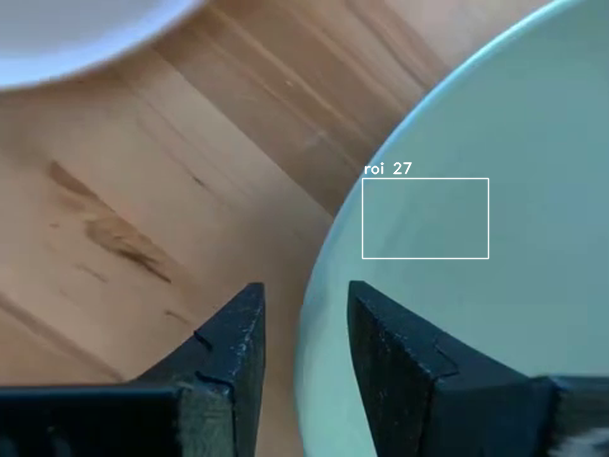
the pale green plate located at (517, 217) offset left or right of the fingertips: Right by 65 millimetres.
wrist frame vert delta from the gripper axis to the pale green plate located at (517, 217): Up by 15 millimetres.
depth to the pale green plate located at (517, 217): 126 millimetres.
